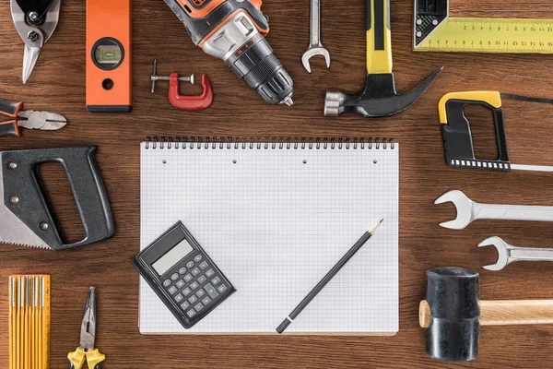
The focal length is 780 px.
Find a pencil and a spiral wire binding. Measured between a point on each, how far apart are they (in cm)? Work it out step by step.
Pencil: pixel (326, 279), depth ≈ 89.4 cm
Spiral wire binding: pixel (266, 142), depth ≈ 90.2 cm
Gap in the image plane ≈ 17.2 cm
Depth gap = 90.2 - 89.4 = 0.8 cm
Distance = sqrt(gap in the image plane^2 + depth gap^2) = sqrt(17.2^2 + 0.8^2) = 17.2 cm
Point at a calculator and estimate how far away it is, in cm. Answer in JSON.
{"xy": [182, 275], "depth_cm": 88.9}
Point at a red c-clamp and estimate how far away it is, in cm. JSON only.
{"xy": [184, 99], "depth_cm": 89.1}
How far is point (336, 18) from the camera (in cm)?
90.7
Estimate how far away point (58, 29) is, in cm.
89.9
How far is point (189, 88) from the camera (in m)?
0.899
